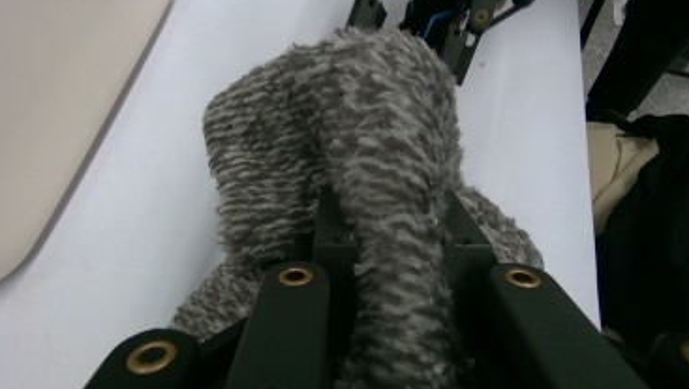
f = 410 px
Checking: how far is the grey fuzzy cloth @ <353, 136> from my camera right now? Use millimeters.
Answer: 81
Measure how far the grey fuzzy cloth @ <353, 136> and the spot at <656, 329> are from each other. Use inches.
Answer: 11.3
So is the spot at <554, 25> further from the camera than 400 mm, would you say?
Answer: no
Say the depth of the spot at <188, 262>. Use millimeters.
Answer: 212
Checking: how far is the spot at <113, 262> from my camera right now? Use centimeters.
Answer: 21.0
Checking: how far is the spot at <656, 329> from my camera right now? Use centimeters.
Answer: 26.3
